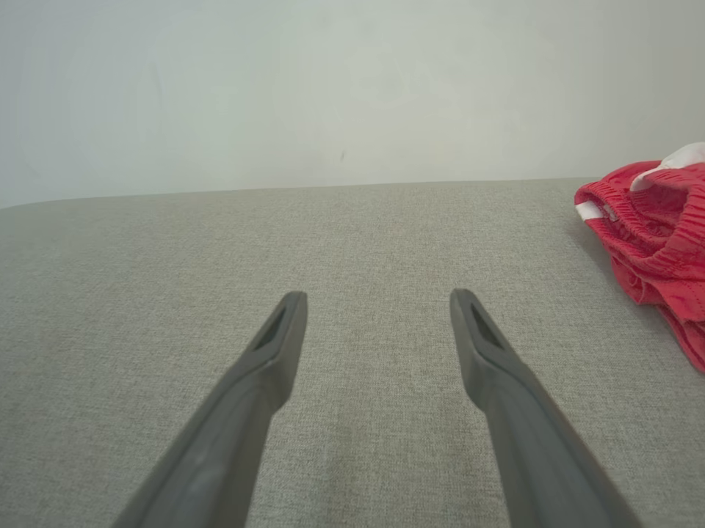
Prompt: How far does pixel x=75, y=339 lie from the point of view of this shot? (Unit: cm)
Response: 25.0 cm

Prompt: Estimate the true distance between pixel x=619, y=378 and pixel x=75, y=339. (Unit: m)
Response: 0.330 m

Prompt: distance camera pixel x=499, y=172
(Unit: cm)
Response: 55.5 cm

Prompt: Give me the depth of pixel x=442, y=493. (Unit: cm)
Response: 14.1 cm

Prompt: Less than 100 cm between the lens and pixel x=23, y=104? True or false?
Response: true

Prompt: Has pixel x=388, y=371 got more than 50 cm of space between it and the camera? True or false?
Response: false

